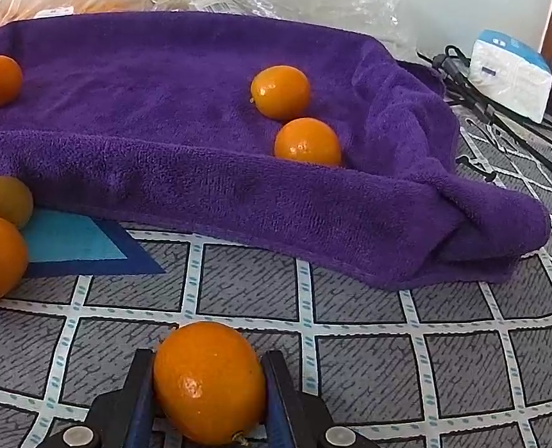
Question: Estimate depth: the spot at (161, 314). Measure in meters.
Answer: Its depth is about 0.133 m.

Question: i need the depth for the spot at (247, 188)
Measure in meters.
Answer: Estimated at 0.147 m.

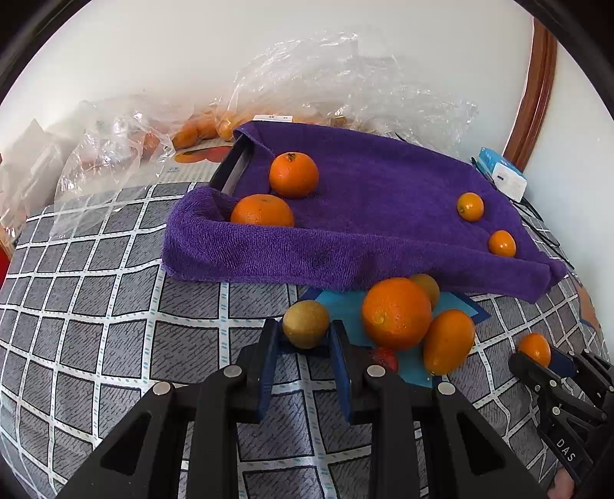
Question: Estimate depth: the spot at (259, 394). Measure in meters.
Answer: Its depth is about 0.068 m.

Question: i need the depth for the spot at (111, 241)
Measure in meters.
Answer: Estimated at 0.147 m.

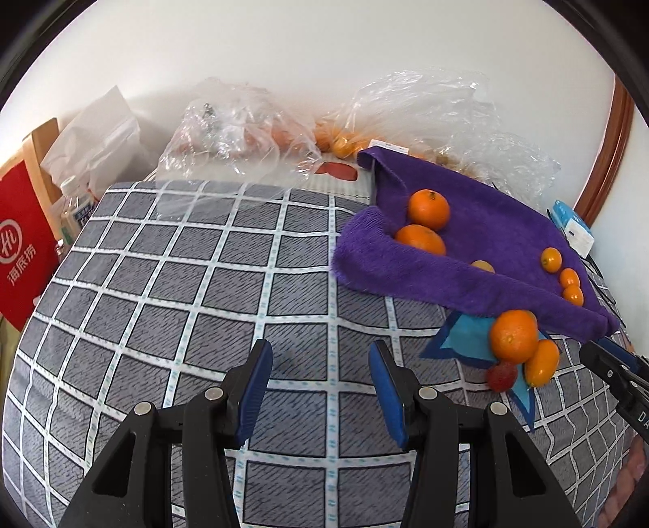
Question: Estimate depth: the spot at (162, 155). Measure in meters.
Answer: Its depth is about 0.198 m.

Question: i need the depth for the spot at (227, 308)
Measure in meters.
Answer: Estimated at 0.145 m.

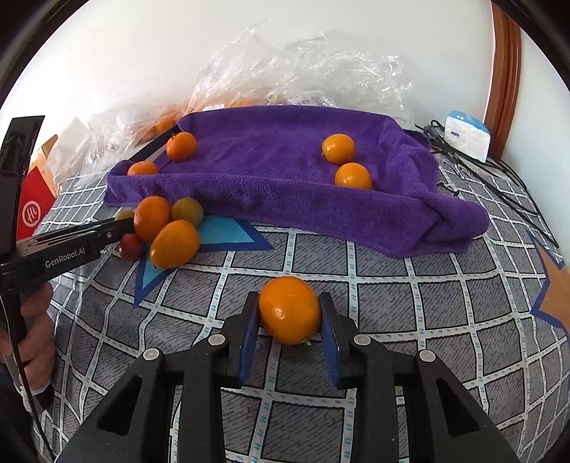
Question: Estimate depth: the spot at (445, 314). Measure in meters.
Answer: Its depth is about 0.108 m.

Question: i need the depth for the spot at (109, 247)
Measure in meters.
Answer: Estimated at 0.162 m.

